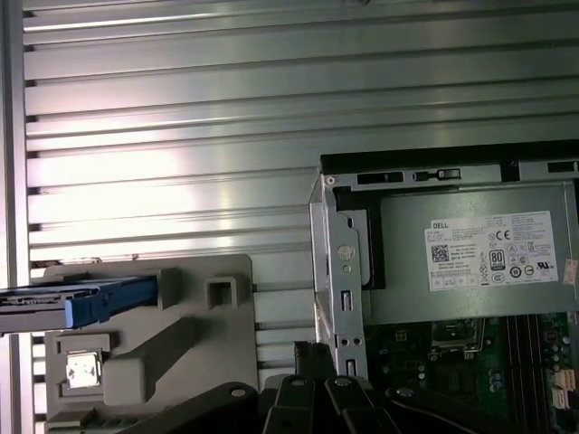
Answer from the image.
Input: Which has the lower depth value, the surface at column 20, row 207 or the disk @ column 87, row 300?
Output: disk @ column 87, row 300
